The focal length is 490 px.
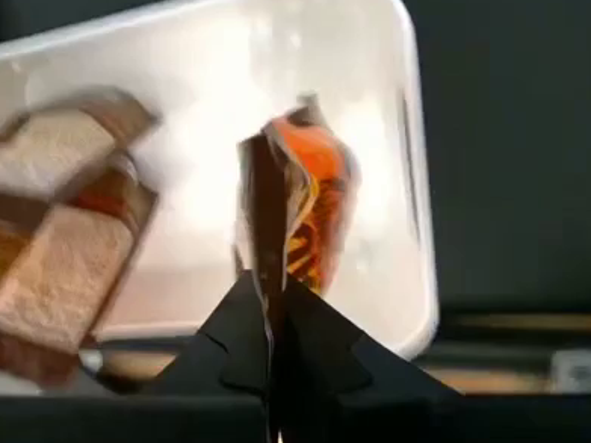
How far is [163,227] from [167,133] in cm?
5.5

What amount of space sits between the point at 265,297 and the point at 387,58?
158 mm

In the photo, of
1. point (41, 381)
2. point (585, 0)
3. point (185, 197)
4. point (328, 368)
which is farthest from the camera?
point (185, 197)

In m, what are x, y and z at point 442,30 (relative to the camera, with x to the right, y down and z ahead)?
(0.060, -0.080, 0.212)

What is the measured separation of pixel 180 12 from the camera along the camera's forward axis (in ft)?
0.698

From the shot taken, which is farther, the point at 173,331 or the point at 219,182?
the point at 173,331

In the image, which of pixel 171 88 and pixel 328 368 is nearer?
pixel 328 368

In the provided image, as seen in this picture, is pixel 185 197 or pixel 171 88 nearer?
pixel 171 88

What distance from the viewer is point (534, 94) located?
0.727 feet

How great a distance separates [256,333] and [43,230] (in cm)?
16.4

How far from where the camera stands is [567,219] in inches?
9.66

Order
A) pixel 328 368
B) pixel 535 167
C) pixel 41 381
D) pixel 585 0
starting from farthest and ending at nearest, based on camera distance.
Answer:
pixel 535 167 → pixel 585 0 → pixel 41 381 → pixel 328 368

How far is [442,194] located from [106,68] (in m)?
0.174

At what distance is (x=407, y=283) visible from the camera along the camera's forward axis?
26.5cm

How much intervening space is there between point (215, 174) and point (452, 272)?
0.131 m

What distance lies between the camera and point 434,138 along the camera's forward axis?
233mm

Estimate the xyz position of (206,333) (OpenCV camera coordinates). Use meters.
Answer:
(-0.013, 0.016, 0.071)

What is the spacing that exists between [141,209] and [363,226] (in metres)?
0.111

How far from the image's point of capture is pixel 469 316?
27.0 cm

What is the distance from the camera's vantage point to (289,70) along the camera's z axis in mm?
223

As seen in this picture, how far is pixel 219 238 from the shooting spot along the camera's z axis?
0.875ft

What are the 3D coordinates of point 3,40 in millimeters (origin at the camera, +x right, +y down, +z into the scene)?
(-148, -92, 227)

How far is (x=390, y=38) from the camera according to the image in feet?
0.683
